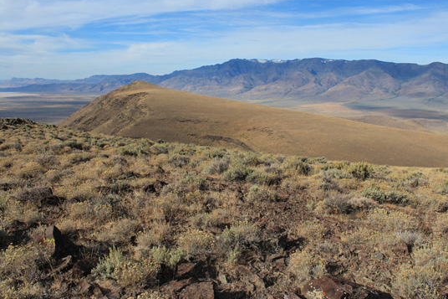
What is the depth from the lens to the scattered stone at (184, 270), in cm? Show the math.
Edge pixels: (175, 271), (195, 266)
Actual size parallel to the image plane ≈ 27.7 cm
Size in the image = sqrt((195 - 175)^2 + (271 - 266)^2) = 21 px
Focal length ≈ 270 px
Distance = focal length * actual size / size in the image = 270 * 27.7 / 21 = 356.1 cm
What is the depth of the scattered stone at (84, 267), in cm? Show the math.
Edge pixels: (72, 266), (95, 266)
Actual size parallel to the image plane ≈ 30.4 cm
Size in the image = 95 - 72 = 23 px
Distance = focal length * actual size / size in the image = 270 * 30.4 / 23 = 356.9 cm
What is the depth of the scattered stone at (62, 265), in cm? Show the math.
Edge pixels: (70, 255), (53, 273)
Actual size parallel to the image plane ≈ 32.4 cm
Size in the image = sqrt((70 - 53)^2 + (273 - 255)^2) = 25 px
Distance = focal length * actual size / size in the image = 270 * 32.4 / 25 = 349.9 cm
